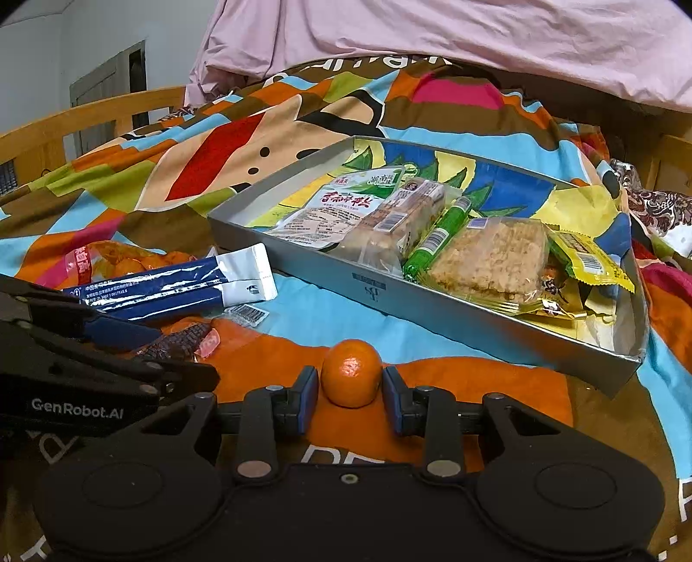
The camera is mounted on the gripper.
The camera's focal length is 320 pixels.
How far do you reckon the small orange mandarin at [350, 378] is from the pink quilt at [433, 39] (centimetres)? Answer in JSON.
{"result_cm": 64.2}
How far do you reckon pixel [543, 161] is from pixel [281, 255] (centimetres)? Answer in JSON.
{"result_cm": 36.0}
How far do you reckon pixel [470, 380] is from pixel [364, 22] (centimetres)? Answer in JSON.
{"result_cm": 74.7}
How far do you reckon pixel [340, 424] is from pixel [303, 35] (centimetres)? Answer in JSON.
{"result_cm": 86.3}
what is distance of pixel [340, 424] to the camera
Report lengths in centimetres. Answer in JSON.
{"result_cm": 13.1}
